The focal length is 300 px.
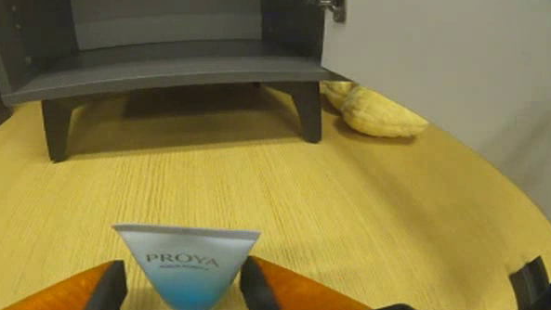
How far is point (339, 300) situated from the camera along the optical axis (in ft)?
0.320

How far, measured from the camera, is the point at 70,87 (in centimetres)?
19.5

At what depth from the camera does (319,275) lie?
7.38 inches

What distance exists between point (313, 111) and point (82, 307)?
0.294 m

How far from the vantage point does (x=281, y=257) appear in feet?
0.637

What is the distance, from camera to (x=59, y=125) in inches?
9.45

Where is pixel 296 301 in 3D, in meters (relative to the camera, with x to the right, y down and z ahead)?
(0.011, 0.057, 0.095)

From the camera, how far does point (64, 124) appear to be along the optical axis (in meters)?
0.245

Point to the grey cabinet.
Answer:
[156, 70]

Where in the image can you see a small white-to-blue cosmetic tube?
(187, 251)

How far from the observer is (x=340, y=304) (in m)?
0.095

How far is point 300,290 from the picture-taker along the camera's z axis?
10.3cm

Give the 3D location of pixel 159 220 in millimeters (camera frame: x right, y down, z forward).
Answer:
(-84, 57, 210)

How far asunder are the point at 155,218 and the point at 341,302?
0.163 metres
